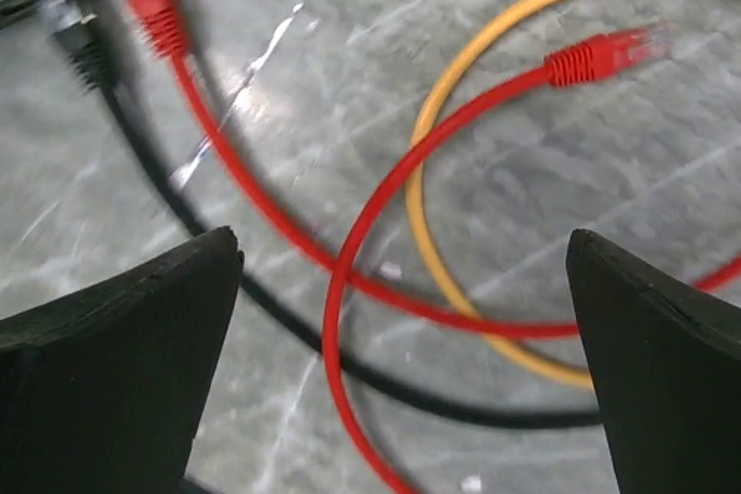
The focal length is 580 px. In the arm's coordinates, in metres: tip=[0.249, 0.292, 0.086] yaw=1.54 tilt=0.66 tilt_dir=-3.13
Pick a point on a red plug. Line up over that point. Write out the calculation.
Red plug: pixel (603, 56)
Going straight down, the gripper lands at: (415, 183)
Offset right in the picture ≈ 0.065 m
Offset up in the picture ≈ 0.046 m
Picture right, in the arm's axes = (cos(yaw), sin(yaw)) = (cos(1.54), sin(1.54)) = (0.031, 1.000)
Picture up, in the arm's axes = (-sin(yaw), cos(yaw)) = (-1.000, 0.031)
Move = offset right × picture right + offset up × picture up = 0.065 × (0.031, 1.000) + 0.046 × (-1.000, 0.031) = (-0.044, 0.066) m
Target = tip + move = (0.249, 0.292) + (-0.044, 0.066) = (0.205, 0.358) m
Length of the move = √((-0.044)² + 0.066²) = 0.079 m
Lined up before moving (within 0.02 m)? 0.079 ≥ 0.02, so no
